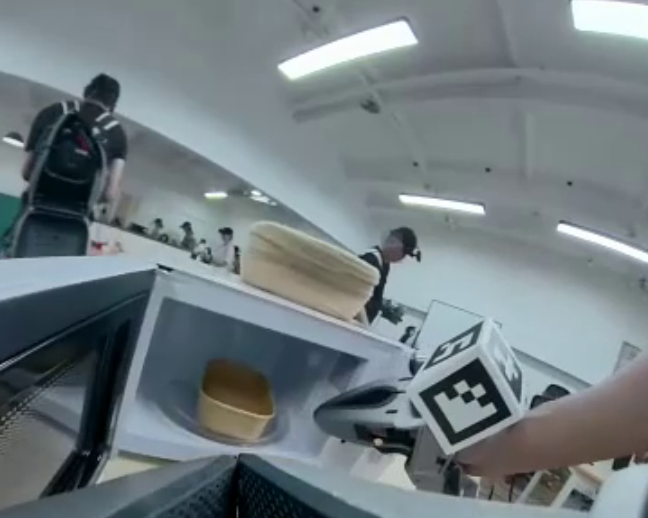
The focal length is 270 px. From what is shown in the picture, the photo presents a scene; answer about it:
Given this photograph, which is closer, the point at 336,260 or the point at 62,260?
the point at 62,260

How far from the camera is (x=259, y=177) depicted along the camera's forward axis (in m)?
3.71

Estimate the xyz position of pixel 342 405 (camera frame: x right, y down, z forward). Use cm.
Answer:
(2.7, 16.1, 28.6)

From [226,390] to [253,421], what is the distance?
0.394 ft

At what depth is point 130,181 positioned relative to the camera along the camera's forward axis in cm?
328.8

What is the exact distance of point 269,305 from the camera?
0.29 m

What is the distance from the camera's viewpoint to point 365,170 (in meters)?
4.99

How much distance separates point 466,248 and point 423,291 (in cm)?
106.5

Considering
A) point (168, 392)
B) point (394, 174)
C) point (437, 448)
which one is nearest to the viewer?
point (437, 448)

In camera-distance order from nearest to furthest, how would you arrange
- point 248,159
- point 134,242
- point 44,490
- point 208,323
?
point 44,490 → point 208,323 → point 134,242 → point 248,159

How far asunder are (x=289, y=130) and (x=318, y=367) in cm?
409.3

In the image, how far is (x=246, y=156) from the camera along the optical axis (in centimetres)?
348.6

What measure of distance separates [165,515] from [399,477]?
62.4 centimetres

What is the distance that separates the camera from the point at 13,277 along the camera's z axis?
0.05 m

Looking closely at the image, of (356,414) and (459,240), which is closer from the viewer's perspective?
(356,414)

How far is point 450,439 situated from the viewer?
18.4cm

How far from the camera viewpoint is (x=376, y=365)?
1.240 feet

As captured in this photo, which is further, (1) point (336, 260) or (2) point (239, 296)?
(1) point (336, 260)

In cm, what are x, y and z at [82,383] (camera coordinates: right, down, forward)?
(-16.8, 8.5, 13.0)

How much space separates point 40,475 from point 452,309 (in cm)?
509.3

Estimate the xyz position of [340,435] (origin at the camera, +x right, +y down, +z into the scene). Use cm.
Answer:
(2.6, 17.8, 25.0)

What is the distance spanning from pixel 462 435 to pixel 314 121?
15.084 ft

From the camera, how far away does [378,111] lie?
2.66 meters
